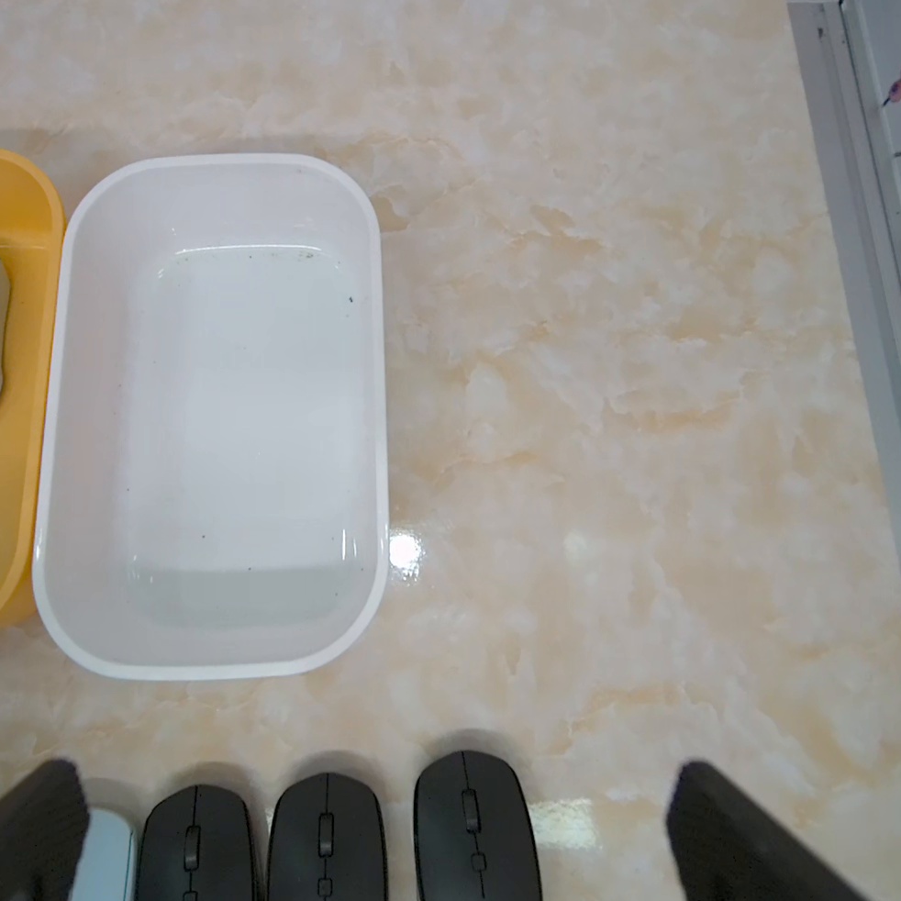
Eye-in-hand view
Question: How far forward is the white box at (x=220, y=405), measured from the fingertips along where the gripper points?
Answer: Roughly 27 centimetres

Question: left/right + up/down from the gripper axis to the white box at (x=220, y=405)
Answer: Left: 9 centimetres and down: 5 centimetres

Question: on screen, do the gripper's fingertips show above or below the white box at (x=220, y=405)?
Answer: Below

